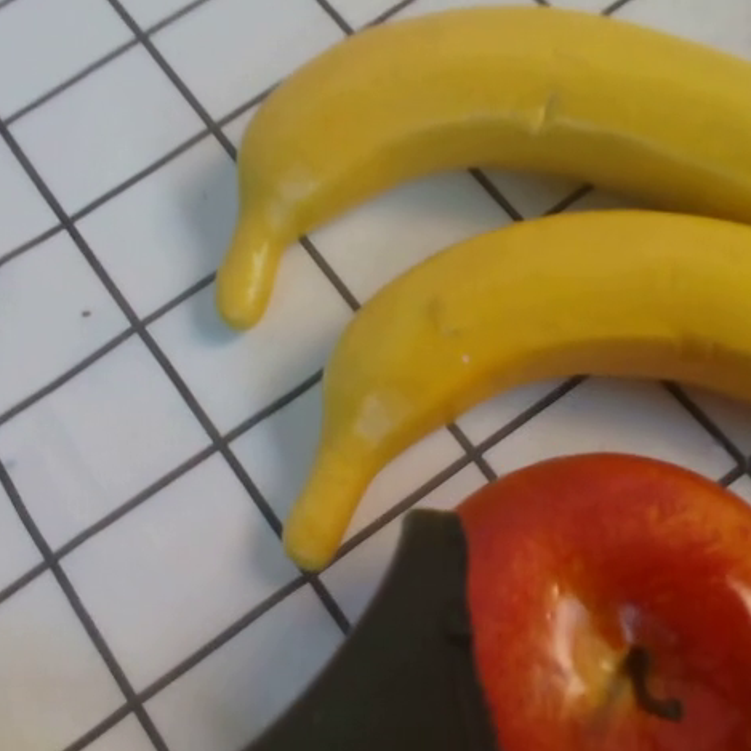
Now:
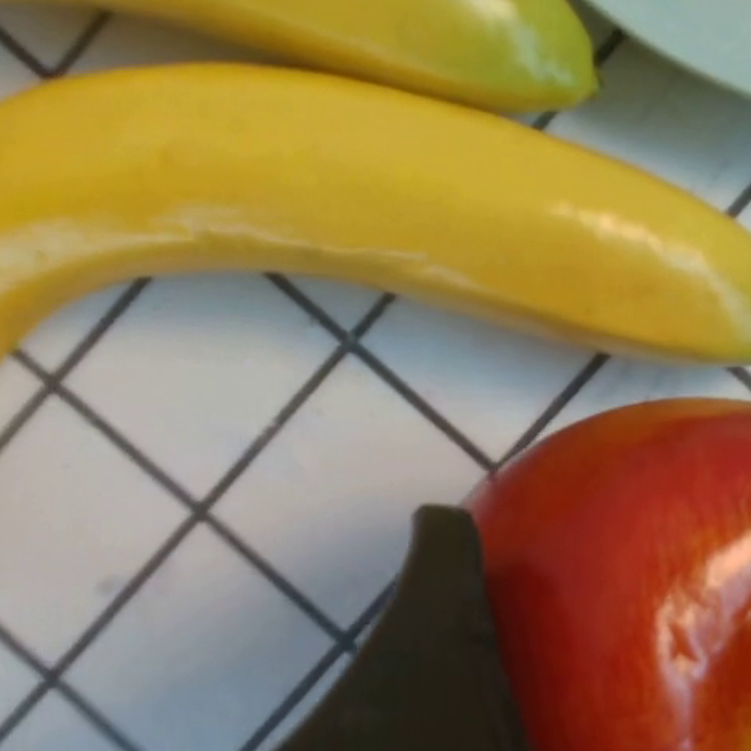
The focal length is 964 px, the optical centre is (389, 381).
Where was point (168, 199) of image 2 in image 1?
[663, 301]
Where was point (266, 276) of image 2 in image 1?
[676, 396]
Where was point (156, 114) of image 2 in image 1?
[667, 239]
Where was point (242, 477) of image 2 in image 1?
hidden
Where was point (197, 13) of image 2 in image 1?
[696, 182]
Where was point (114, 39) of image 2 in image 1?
[580, 207]
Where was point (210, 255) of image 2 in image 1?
[677, 354]
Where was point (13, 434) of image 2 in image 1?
[437, 488]
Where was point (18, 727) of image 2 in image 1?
out of view
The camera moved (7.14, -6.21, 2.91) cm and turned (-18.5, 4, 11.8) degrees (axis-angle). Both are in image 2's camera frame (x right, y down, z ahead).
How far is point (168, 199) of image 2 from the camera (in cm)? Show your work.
Same point in image 1: (663, 301)
Lens distortion: small
Without the rotation = (663, 301) rotated by (18.5, -4, -11.8) degrees = (556, -80)
Shift in x = 556 - 168 = 388 px
Pixels from centre = 556 - 389 = 167 px
Depth = (focal length * move right - pixels from centre * move ahead) / shift = (964 * 7.14 - 167 * 2.91) / 388 = (6882.96 - 485.97) / 388 = 6396.99 / 388 = 16.5 cm
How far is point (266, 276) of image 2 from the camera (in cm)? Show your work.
Same point in image 1: (676, 396)
Lens distortion: small
Without the rotation = (676, 396) rotated by (18.5, -4, -11.8) degrees = (582, 24)
Shift in x = 582 - 266 = 316 px
Pixels from centre = 582 - 389 = 193 px
Depth = (focal length * move right - pixels from centre * move ahead) / shift = (964 * 7.14 - 193 * 2.91) / 316 = (6882.96 - 561.63) / 316 = 6321.33 / 316 = 20.0 cm
